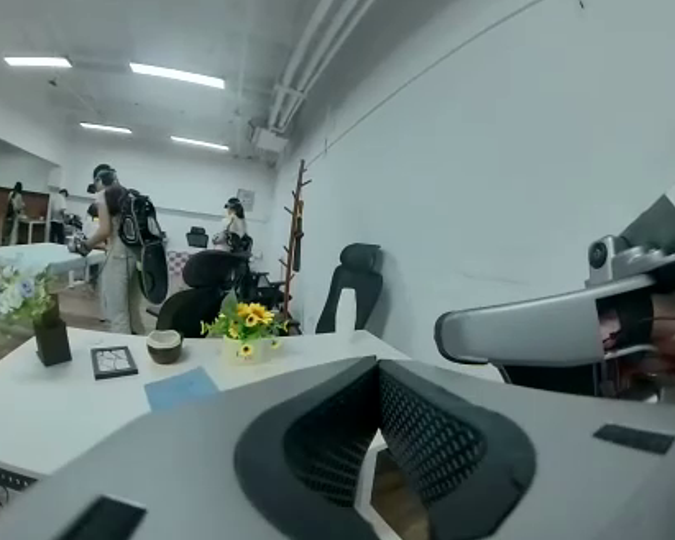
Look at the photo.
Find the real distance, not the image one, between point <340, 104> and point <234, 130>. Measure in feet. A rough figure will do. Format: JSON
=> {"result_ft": 14}
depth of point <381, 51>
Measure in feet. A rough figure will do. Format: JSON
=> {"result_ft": 5}
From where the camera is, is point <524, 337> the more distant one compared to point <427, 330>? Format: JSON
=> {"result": false}
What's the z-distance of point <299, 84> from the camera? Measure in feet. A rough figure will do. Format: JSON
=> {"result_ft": 7}
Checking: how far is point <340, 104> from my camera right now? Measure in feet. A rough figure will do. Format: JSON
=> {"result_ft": 7}
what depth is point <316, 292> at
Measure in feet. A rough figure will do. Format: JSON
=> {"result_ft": 8}
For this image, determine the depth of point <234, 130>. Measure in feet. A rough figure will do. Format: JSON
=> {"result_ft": 17}
